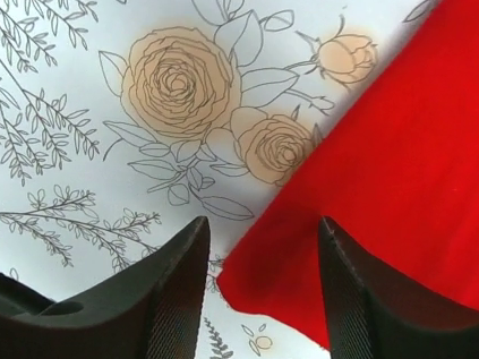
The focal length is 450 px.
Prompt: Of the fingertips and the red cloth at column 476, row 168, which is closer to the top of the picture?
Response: The red cloth at column 476, row 168

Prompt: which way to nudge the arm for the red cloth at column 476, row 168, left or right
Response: Right

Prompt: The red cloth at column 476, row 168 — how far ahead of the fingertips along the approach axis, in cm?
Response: 1.7 centimetres

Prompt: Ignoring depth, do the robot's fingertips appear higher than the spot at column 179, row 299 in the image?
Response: Yes

